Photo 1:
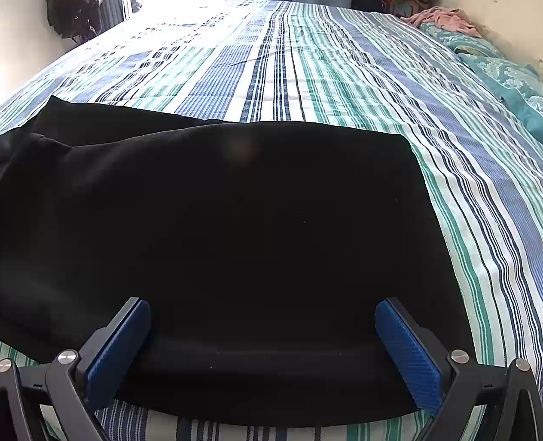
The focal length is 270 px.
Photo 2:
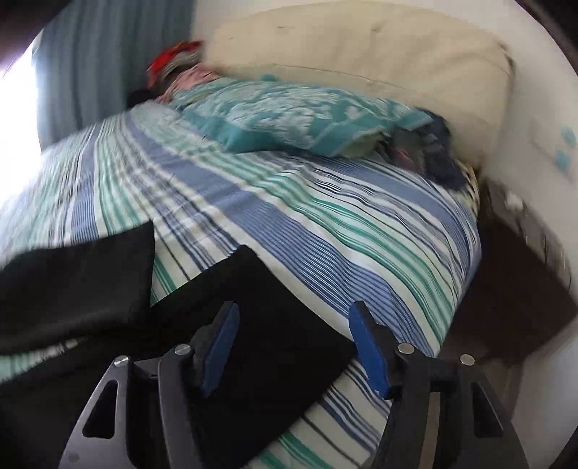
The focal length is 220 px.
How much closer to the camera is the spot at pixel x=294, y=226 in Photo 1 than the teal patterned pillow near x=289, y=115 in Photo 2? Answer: 20.0 centimetres
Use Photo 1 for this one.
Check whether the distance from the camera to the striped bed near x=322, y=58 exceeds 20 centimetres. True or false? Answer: true
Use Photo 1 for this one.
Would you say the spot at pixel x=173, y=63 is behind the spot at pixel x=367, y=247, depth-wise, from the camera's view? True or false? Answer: true
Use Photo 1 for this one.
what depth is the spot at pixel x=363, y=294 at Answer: approximately 11.4 centimetres
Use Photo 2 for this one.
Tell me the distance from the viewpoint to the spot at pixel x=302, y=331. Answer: approximately 14.6 centimetres
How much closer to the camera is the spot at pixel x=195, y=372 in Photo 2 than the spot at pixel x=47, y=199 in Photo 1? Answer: 6.8 centimetres
